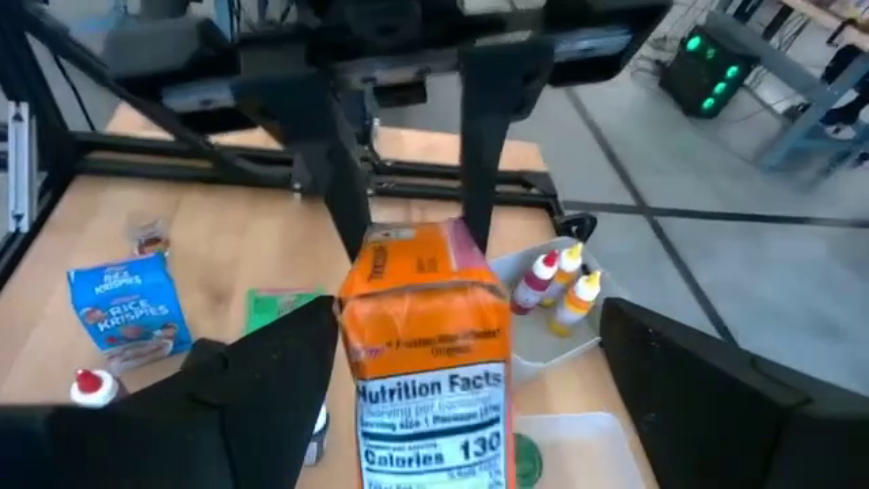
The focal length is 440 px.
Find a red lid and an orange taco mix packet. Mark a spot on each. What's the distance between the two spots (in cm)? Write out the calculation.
Red lid: at (88, 381), depth ≈ 33.7 cm
Orange taco mix packet: at (424, 294), depth ≈ 10.0 cm
Difference across the image ≈ 28.1 cm
Depth difference = 33.7 - 10.0 = 23.7 cm
Total distance = sqrt(difference across the image^2 + depth difference^2) = sqrt(28.1^2 + 23.7^2) = 36.8 cm
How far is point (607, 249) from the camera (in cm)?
204.8
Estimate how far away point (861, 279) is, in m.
2.340
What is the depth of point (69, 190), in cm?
58.4
